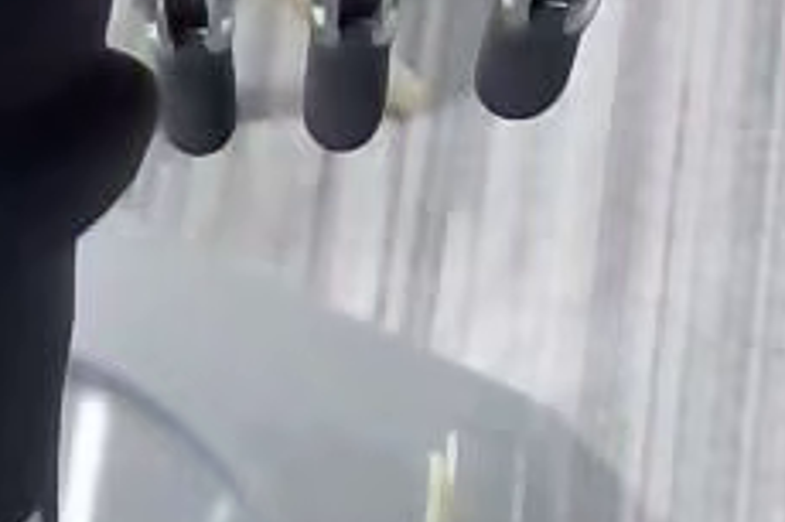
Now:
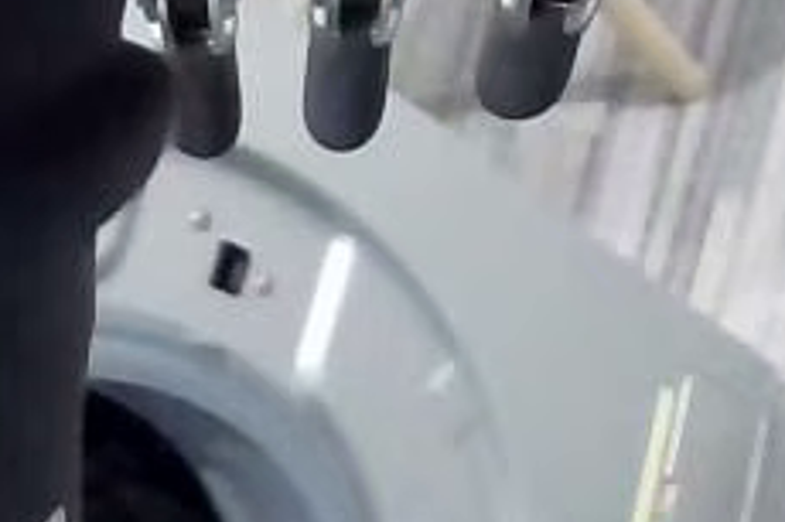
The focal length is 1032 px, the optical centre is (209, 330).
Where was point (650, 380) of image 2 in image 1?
[418, 448]
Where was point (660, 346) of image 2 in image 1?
[419, 402]
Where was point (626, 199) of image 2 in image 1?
[363, 219]
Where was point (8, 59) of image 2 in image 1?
on the gripper
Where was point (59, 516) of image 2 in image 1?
on the gripper
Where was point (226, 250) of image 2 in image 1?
out of view
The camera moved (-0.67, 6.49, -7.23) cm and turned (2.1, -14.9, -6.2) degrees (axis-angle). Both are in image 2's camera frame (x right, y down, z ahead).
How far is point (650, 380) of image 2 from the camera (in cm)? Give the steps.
Match in image 1: (418, 448)
Lens distortion: small
With the camera's turn undone = (418, 448) rotated by (-2.1, 14.9, 6.2) degrees = (703, 539)
Disparity in y = 539 - 380 = 159 px
Pixels from centre = 539 - 330 = 209 px
Depth = (focal length * move down - pixels from centre * move ahead) / disparity = (1032 * 6.49 - 209 * (-7.23)) / 159 = (6697.68 - (-1511.07)) / 159 = 8208.75 / 159 = 51.6 cm
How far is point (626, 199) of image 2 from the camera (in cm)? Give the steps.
Match in image 1: (363, 219)
Lens distortion: small
With the camera's turn undone = (363, 219) rotated by (-2.1, 14.9, 6.2) degrees = (664, 284)
Disparity in y = 284 - 199 = 85 px
Pixels from centre = 284 - 330 = -46 px
Depth = (focal length * move down - pixels from centre * move ahead) / disparity = (1032 * 6.49 - (-46) * (-7.23)) / 85 = (6697.68 - 332.58) / 85 = 6365.1 / 85 = 74.9 cm
